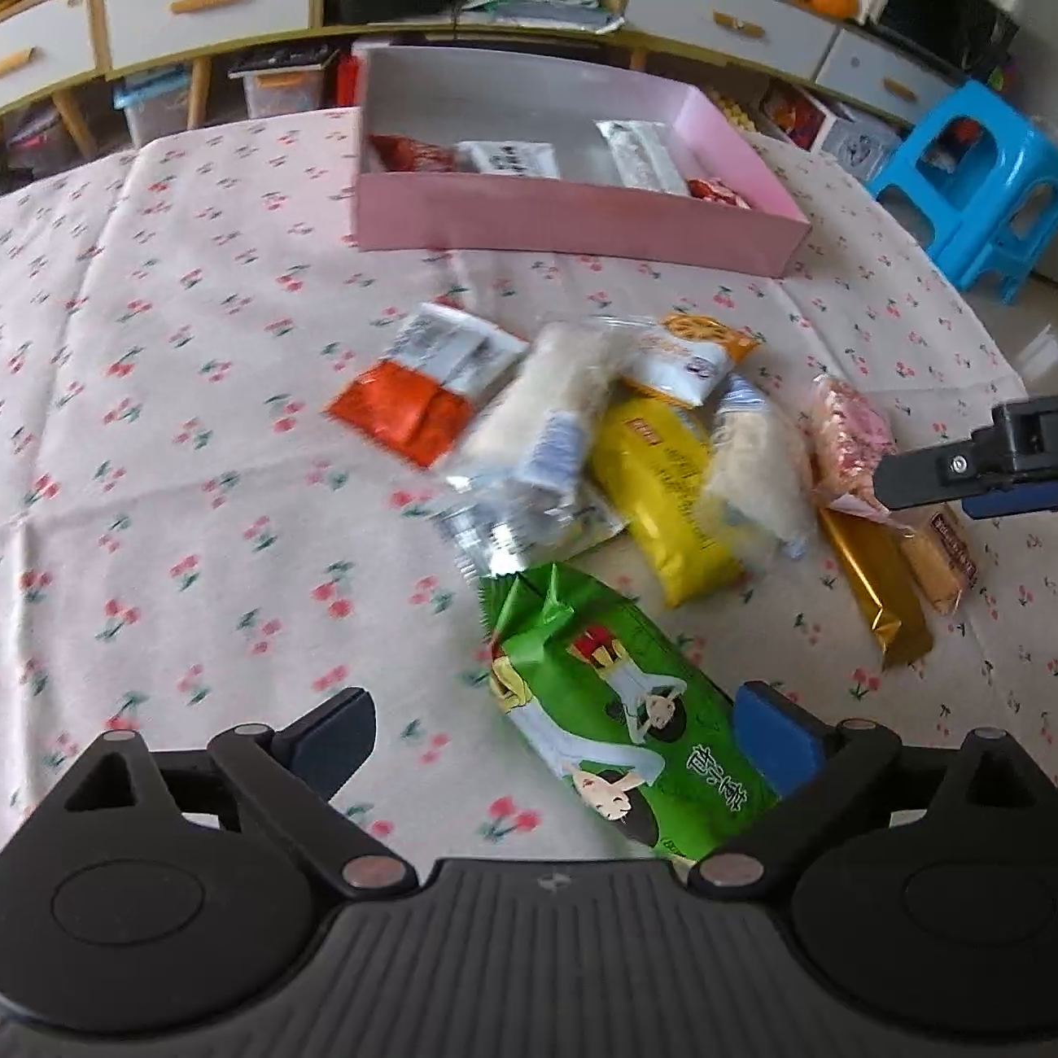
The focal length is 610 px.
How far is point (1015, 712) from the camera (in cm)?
22.9
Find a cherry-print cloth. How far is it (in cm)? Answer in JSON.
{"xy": [150, 455], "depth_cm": 19.3}
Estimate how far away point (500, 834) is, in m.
0.168
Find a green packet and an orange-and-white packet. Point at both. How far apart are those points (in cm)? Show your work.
Green packet: pixel (605, 690), depth ≈ 15.5 cm
Orange-and-white packet: pixel (420, 392), depth ≈ 21.4 cm
Difference in the image plane ≈ 11.3 cm
Depth difference = 21.4 − 15.5 = 5.9 cm
Distance = √(difference in the image plane² + depth difference²) = √(11.3² + 5.9²) = 12.7 cm
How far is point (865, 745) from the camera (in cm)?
8.6
